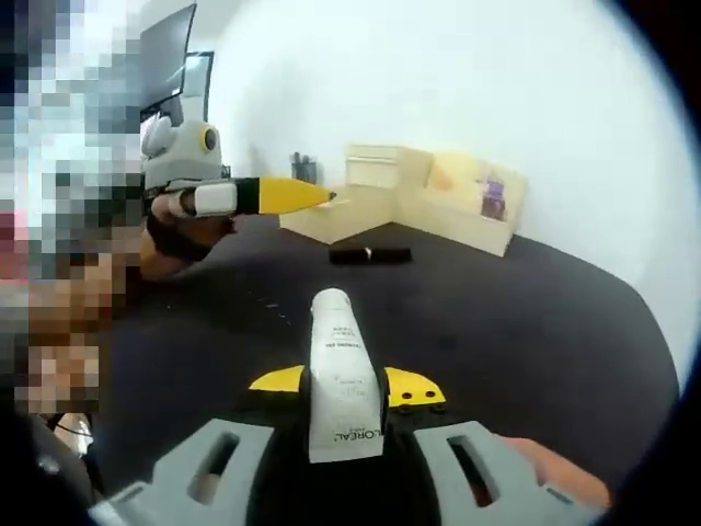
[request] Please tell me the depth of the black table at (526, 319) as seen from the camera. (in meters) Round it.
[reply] 0.17 m
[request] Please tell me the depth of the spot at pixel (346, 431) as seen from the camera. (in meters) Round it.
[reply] 0.07 m
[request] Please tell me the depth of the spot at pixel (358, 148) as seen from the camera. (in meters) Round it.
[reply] 0.43 m
